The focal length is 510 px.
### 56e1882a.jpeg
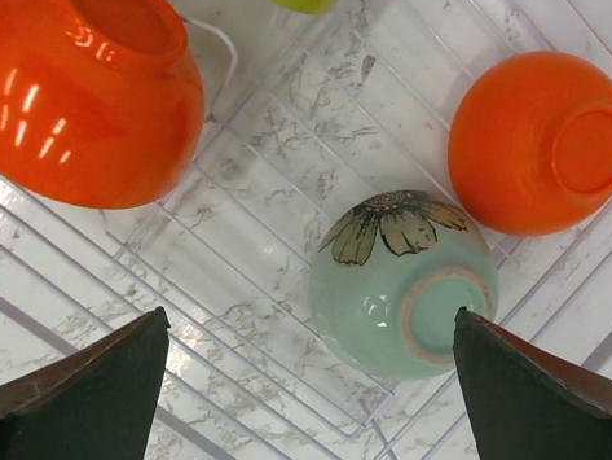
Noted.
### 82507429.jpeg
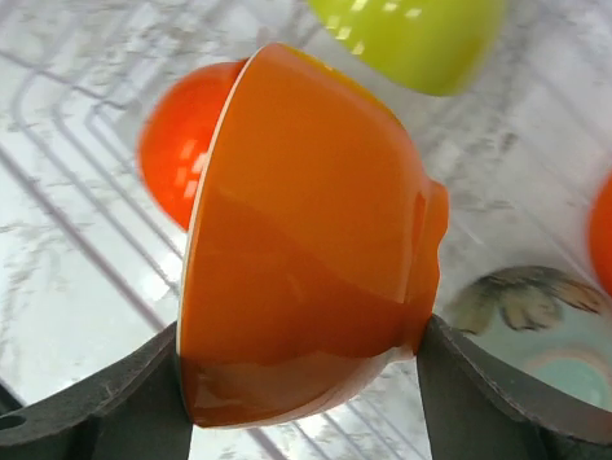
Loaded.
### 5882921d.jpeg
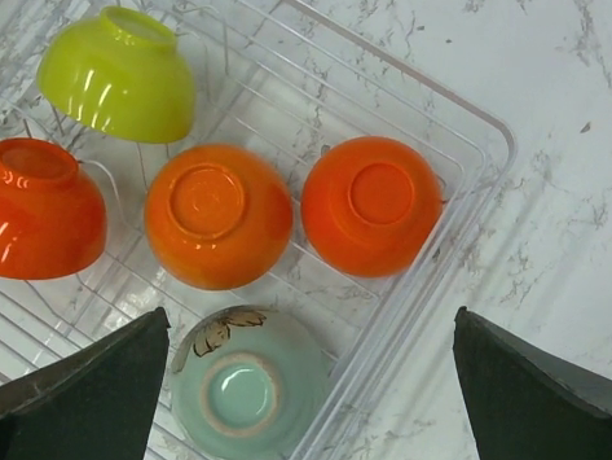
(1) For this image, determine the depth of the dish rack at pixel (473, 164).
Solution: approx. 17.1in
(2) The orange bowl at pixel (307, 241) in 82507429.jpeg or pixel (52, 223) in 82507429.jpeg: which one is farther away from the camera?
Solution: pixel (52, 223) in 82507429.jpeg
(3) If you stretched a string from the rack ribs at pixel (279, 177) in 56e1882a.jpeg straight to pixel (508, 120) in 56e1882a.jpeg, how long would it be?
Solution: approx. 5.4in
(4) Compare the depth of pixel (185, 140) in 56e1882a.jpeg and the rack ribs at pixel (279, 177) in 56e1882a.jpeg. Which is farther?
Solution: the rack ribs at pixel (279, 177) in 56e1882a.jpeg
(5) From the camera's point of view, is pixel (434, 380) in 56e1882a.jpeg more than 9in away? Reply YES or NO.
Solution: YES
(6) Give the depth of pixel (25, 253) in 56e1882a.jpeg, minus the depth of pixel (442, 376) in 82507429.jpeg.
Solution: 7.6in
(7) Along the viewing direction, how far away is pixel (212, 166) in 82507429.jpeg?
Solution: approx. 4.1in
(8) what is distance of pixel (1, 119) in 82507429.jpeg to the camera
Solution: approx. 15.5in
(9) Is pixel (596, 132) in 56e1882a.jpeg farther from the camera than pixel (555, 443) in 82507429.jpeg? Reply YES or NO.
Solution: YES
